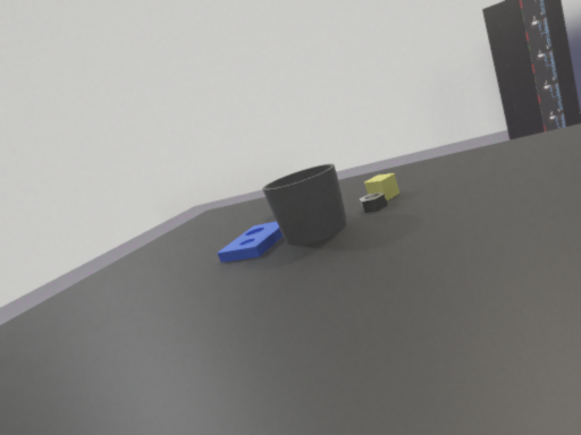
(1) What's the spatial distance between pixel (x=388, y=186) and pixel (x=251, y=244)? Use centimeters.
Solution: 21.0
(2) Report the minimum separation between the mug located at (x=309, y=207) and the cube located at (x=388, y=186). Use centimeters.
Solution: 6.1
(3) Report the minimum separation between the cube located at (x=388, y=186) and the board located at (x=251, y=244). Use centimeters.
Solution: 12.0
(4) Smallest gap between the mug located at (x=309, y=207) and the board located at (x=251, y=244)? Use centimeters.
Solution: 1.3
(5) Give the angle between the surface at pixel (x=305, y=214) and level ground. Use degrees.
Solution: 85
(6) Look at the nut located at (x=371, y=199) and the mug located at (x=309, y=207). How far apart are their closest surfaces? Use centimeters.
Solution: 2.7
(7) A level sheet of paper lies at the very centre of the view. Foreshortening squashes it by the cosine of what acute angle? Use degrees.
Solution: 77
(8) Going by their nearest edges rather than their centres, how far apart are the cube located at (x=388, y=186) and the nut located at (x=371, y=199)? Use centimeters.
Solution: 0.7
